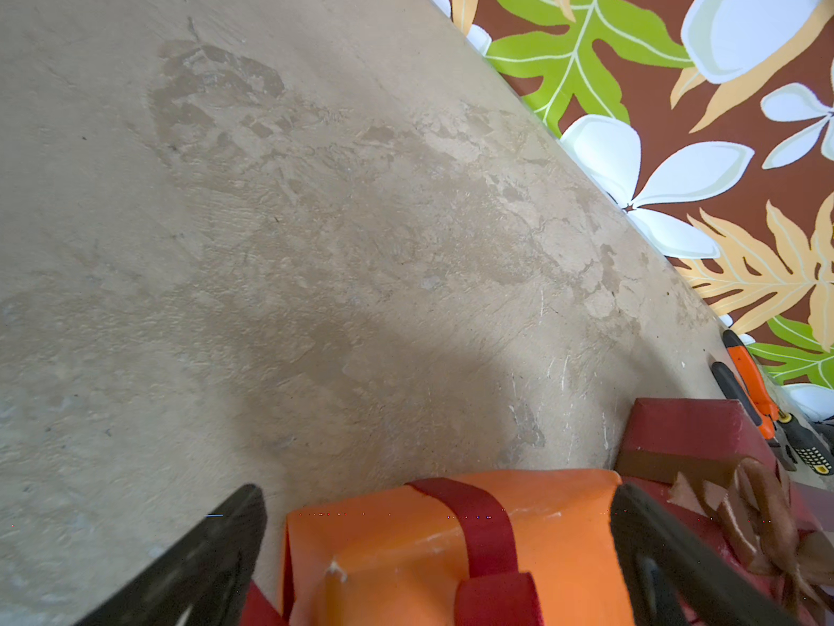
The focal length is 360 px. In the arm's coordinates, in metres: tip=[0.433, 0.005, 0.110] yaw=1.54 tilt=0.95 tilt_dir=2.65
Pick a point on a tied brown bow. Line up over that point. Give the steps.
Tied brown bow: pixel (731, 489)
Where the gripper would land: (338, 478)
Gap right in the picture ~ 0.187 m
Gap up in the picture ~ -0.008 m
Picture right, in the arm's axes = (cos(yaw), sin(yaw)) = (cos(1.54), sin(1.54)) = (0.031, 1.000)
Picture up, in the arm's axes = (-sin(yaw), cos(yaw)) = (-1.000, 0.031)
Move = gap right * picture right + gap up * picture up = 0.187 * (0.031, 1.000) + (-0.008) * (-1.000, 0.031) = (0.014, 0.187) m
New position = tip + move = (0.433, 0.005) + (0.014, 0.187) = (0.447, 0.192) m
Distance to move = sqrt(0.014**2 + 0.187**2) = 0.188 m
Already lined up (within 0.02 m)? 0.188 >= 0.02, so no
